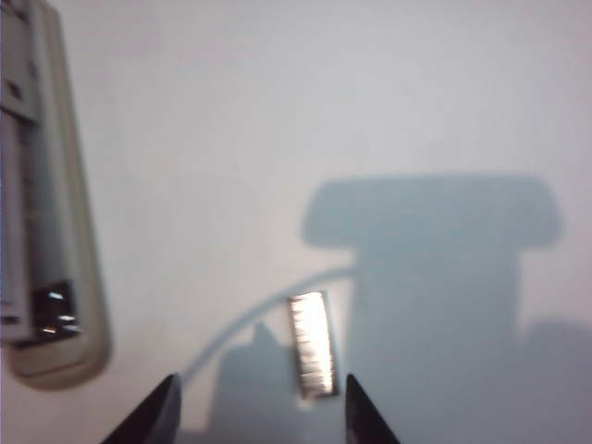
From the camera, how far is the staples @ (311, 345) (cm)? 14.4 centimeters.
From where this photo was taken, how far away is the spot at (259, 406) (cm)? 14.6 centimeters.
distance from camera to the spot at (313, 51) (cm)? 16.0 centimeters.
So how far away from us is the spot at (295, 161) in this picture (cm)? 15.6 centimeters.
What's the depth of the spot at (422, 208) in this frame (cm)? 14.5 centimeters.
